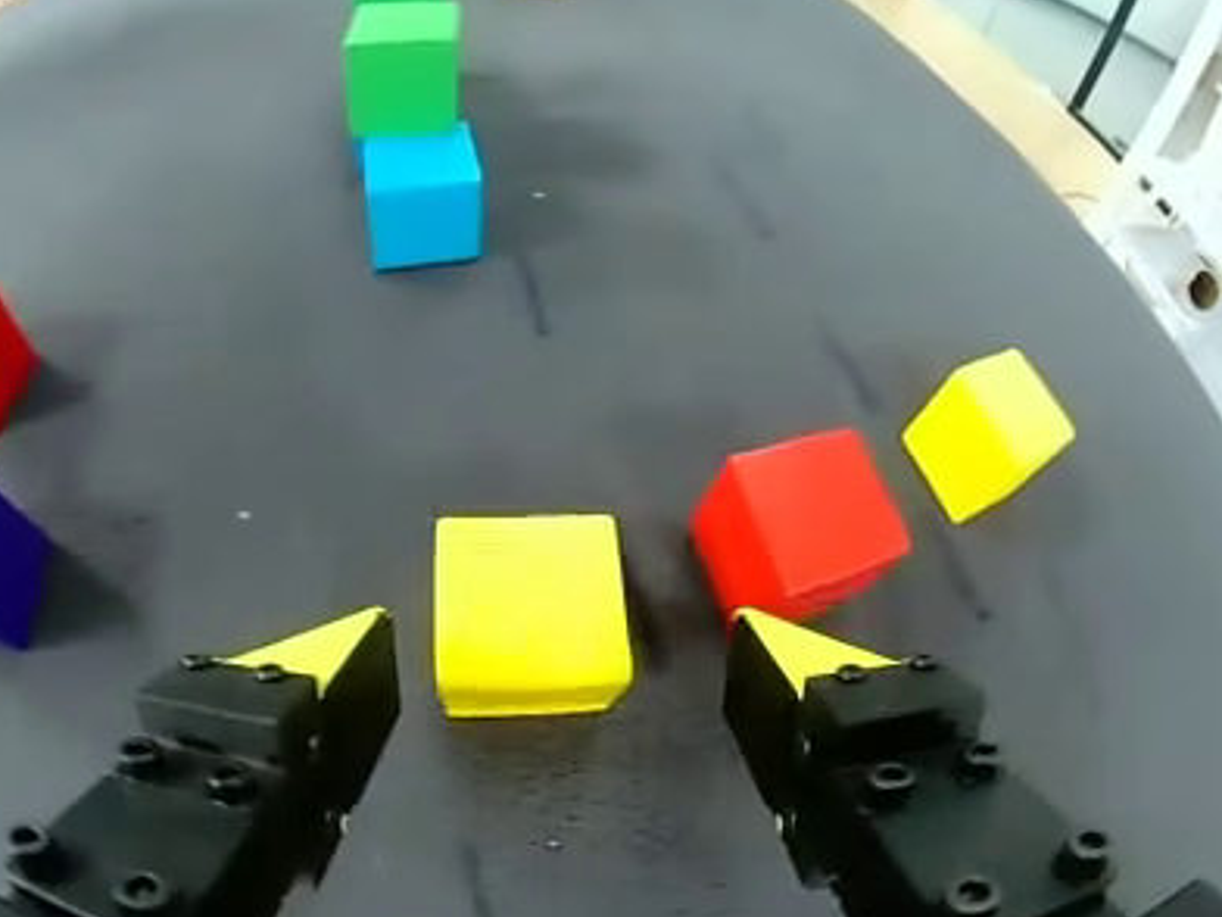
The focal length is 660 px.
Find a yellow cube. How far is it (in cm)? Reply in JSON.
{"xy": [531, 612], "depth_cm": 9.9}
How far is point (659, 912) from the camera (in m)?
0.09
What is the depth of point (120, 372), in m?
0.15
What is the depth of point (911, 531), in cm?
15.1
